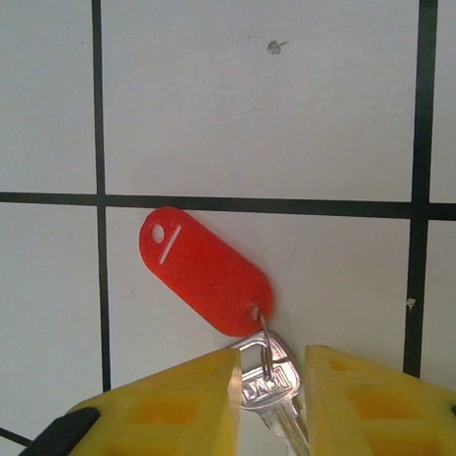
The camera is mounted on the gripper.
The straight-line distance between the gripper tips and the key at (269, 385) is 21 mm.
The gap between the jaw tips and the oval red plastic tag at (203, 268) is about 35 mm.
